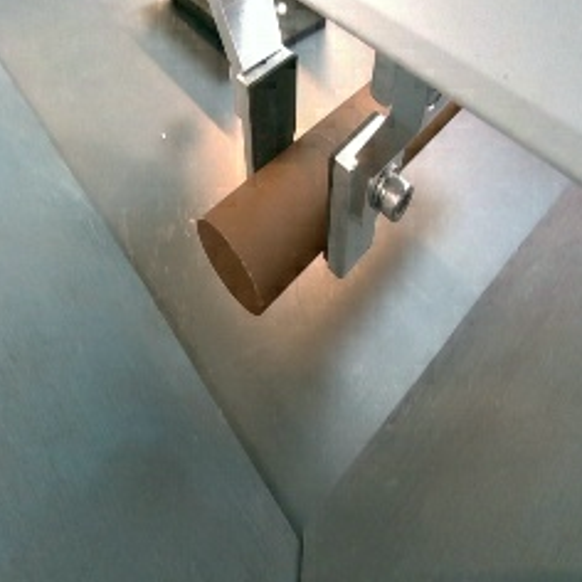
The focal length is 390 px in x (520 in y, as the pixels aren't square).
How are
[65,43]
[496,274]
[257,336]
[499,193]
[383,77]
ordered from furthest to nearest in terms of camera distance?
1. [65,43]
2. [499,193]
3. [496,274]
4. [257,336]
5. [383,77]

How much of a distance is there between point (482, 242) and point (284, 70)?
0.138m

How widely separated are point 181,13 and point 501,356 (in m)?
0.323

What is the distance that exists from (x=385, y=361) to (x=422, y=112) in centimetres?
9.5

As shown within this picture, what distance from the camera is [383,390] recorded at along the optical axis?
0.173 metres

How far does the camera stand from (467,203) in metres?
0.229

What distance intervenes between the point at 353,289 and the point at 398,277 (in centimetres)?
2.5

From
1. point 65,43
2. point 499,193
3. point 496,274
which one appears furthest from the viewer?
point 65,43

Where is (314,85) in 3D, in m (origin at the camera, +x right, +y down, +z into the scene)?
(0.017, -0.114, 0.283)

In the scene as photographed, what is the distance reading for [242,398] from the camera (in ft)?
0.557

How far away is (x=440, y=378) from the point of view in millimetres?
156

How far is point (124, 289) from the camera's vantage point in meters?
0.170

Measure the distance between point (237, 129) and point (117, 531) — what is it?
204 millimetres

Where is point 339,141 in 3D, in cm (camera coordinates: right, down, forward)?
(1.9, -4.4, 14.9)

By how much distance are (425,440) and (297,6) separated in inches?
11.53

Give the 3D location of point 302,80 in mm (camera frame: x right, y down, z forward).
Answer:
(8, -118, 285)

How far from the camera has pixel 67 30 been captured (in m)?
0.311

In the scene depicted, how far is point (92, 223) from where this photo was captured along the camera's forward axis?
192 mm

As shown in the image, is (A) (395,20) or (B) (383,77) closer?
(A) (395,20)

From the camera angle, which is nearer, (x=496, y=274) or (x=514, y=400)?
(x=514, y=400)

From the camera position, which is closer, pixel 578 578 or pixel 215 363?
pixel 578 578

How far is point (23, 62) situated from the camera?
28.8 cm

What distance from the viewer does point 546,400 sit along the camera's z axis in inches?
4.61
